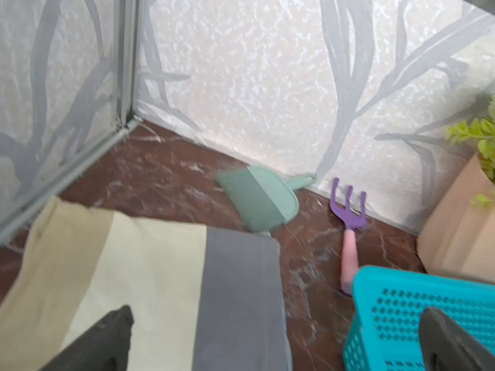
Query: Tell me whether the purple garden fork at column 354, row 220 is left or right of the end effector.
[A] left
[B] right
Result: [B] right
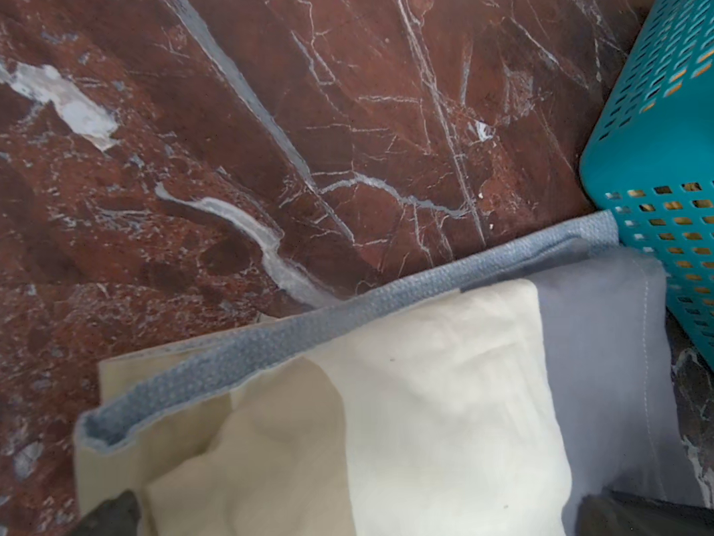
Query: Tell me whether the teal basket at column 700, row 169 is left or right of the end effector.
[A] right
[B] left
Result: [A] right
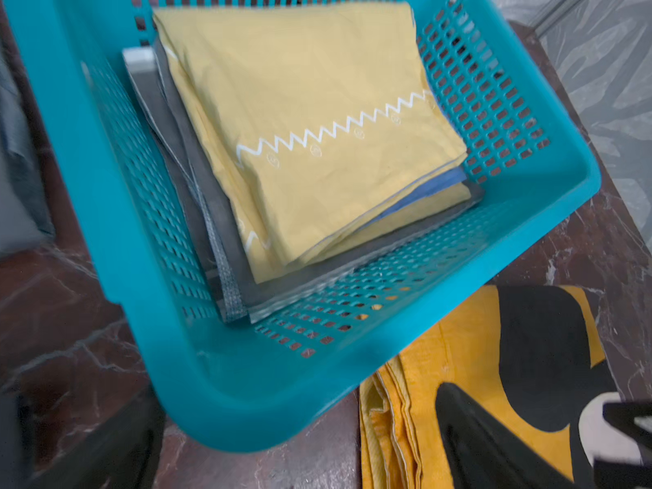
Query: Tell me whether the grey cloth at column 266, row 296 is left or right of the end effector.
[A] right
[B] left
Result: [B] left
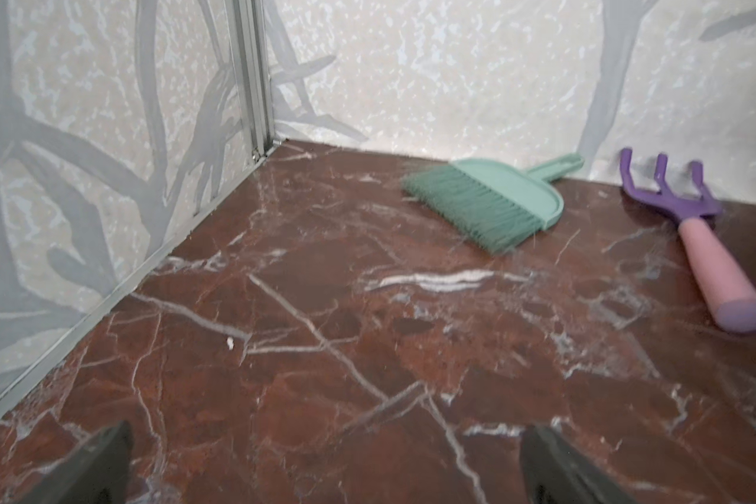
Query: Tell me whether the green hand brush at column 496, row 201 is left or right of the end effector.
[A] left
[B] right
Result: [B] right
